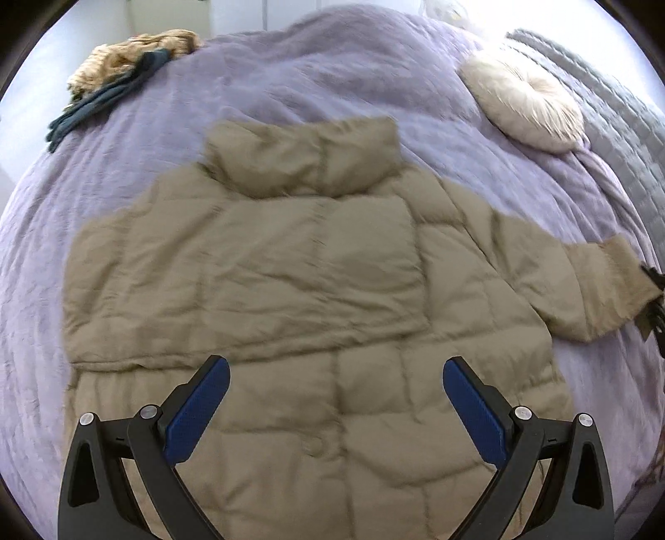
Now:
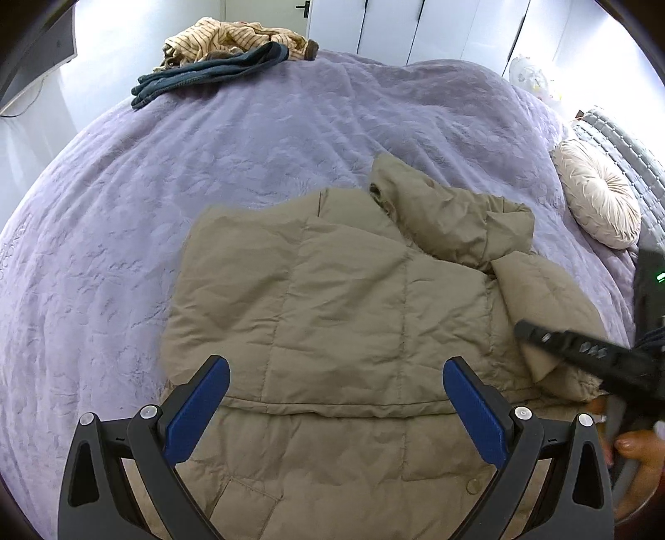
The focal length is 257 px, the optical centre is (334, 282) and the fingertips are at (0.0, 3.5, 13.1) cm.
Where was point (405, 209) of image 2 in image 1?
[226, 165]
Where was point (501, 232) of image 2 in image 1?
[343, 151]
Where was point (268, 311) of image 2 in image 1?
[110, 291]
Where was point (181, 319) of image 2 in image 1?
[67, 313]
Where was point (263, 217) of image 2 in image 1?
[107, 219]
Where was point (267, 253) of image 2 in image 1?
[107, 246]
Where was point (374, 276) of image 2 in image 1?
[175, 239]
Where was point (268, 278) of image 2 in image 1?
[107, 265]
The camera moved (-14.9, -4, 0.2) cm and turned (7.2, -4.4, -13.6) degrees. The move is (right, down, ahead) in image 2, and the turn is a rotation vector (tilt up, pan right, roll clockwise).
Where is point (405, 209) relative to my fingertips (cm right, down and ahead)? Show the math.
Same point in image 1: (226, 165)
Lens distortion: too large to triangulate
Depth by eye ≈ 26.3 cm
Right of the camera ≈ 7.7 cm
Down from the camera ≈ -7.8 cm
Offset = (right, down, depth) - fingertips = (7.7, -7.8, 26.3) - (0.0, 3.5, 13.1) = (7.7, -11.3, 13.2) cm
Between the fingers? no
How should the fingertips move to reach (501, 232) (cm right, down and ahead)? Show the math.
Same point in image 1: (343, 151)
Lens distortion: too large to triangulate
Depth by eye ≈ 26.6 cm
Right of the camera ≈ 20.7 cm
Down from the camera ≈ -6.2 cm
Offset = (right, down, depth) - fingertips = (20.7, -6.2, 26.6) - (0.0, 3.5, 13.1) = (20.7, -9.7, 13.5) cm
Between the fingers? no
